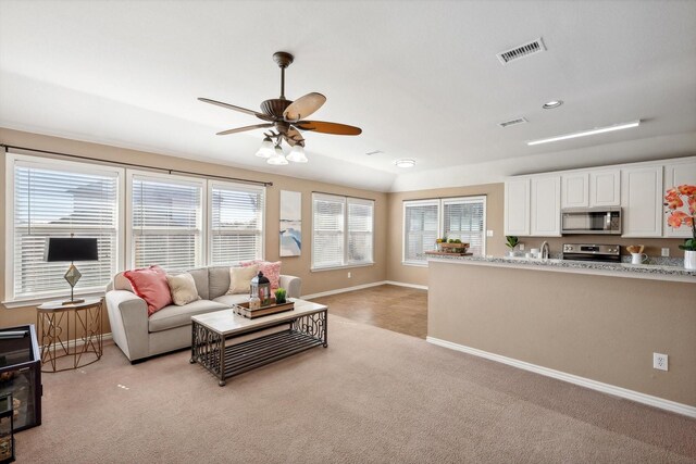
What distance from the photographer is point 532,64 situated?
252 centimetres

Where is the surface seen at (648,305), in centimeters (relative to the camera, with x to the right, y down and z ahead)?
(242, 60, 254)

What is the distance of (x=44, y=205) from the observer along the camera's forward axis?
3.43m

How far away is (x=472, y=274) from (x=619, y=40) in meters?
2.29

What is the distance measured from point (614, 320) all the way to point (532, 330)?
26.2 inches

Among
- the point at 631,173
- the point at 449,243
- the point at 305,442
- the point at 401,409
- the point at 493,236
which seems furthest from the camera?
the point at 493,236

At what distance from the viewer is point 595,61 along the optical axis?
8.07 feet

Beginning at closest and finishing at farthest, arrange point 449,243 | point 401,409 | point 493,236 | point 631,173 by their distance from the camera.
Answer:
point 401,409
point 449,243
point 631,173
point 493,236

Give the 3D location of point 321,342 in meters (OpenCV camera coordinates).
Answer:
(-0.31, 1.30, 3.70)

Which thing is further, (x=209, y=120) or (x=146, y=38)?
(x=209, y=120)

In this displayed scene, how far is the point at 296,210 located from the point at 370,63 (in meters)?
3.73

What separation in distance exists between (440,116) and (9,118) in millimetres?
4529

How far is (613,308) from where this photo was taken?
2686 millimetres

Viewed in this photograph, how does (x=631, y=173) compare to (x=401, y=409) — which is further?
(x=631, y=173)

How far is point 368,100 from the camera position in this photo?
3270mm

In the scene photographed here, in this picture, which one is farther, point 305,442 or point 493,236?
point 493,236

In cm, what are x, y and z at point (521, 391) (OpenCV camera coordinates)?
(149, 138, 272)

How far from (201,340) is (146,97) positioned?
257cm

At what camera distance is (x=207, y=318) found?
321 cm

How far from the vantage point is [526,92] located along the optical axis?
3.04 meters

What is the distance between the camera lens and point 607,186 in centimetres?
477

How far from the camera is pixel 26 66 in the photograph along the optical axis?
2.62 metres

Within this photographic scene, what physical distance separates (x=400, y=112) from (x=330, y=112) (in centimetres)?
80
